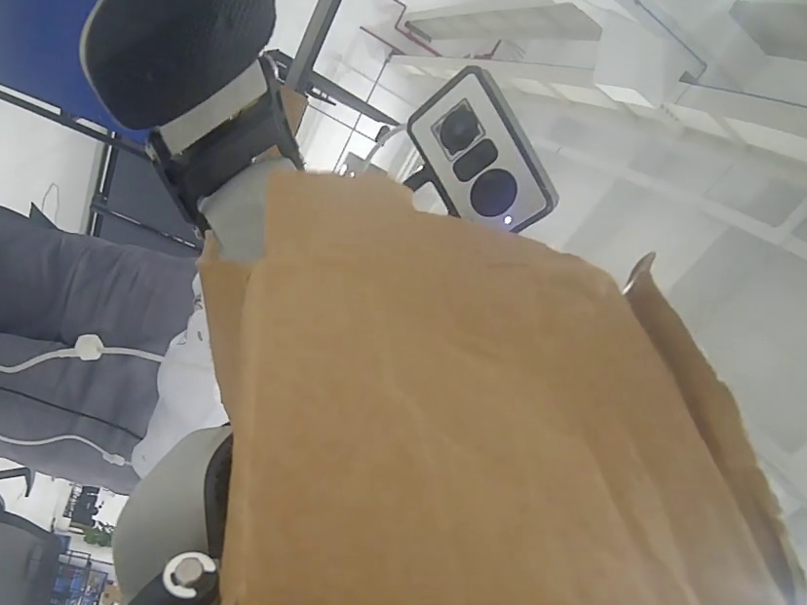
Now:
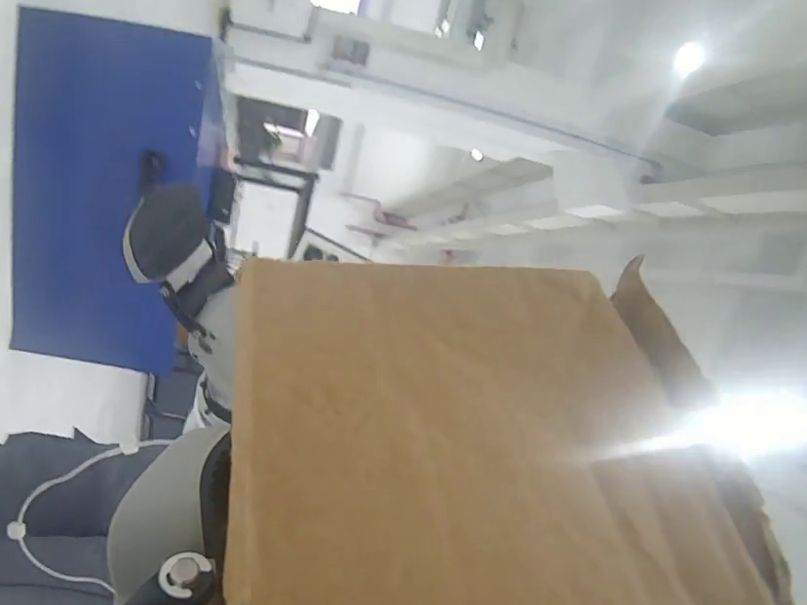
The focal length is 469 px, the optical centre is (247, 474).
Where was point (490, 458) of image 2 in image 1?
moved
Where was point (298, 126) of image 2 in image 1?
out of view
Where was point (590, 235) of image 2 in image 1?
[612, 120]
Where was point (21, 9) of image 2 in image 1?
out of view
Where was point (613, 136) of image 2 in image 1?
[671, 17]
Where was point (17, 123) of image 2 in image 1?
out of view
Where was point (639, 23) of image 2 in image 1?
out of view
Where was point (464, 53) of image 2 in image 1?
out of view
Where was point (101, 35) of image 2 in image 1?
out of view
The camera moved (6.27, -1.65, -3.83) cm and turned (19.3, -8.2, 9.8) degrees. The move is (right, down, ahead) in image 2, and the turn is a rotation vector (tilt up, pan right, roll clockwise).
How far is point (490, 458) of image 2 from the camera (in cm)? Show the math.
In image 1: it moved, so can't triangulate
Estimated depth ~ 8.2 cm
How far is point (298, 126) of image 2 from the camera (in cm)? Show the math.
In image 1: out of view, so can't triangulate
Estimated depth ~ 552.5 cm
